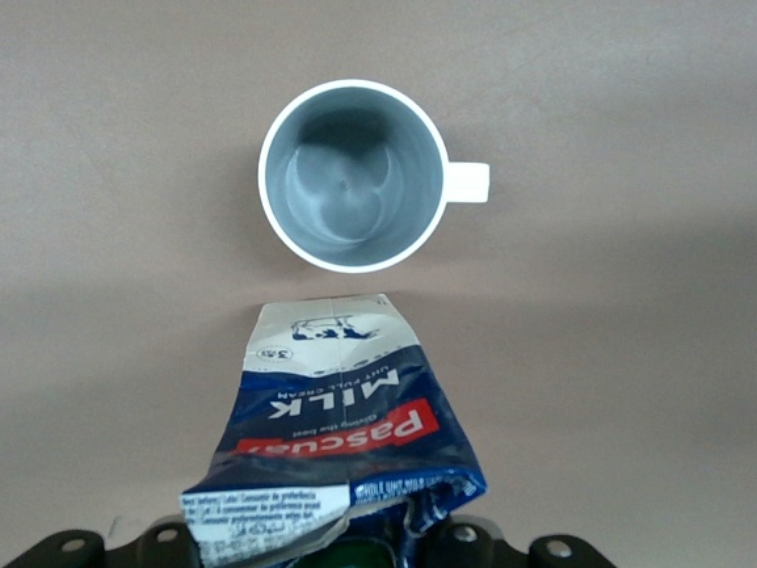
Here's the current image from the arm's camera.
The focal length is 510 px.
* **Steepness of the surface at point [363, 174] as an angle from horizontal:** 1 degree
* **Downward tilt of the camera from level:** 79 degrees
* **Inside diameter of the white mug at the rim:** 7.6cm
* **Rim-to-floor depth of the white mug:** 9.4cm
